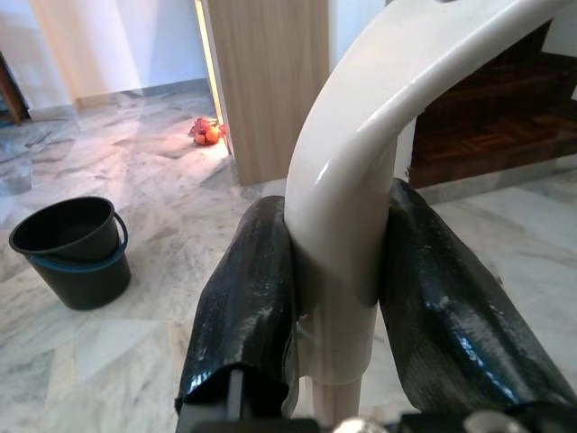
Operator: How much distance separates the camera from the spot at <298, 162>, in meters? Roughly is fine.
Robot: 0.07 m.
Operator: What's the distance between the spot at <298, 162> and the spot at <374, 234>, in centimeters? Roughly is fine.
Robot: 2 cm.
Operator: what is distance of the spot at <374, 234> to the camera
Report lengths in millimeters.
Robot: 70 mm.
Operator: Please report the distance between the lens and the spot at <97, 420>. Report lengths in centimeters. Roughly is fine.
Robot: 89 cm.
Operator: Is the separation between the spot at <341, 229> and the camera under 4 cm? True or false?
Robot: False.
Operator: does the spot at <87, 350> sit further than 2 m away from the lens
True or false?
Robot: False.
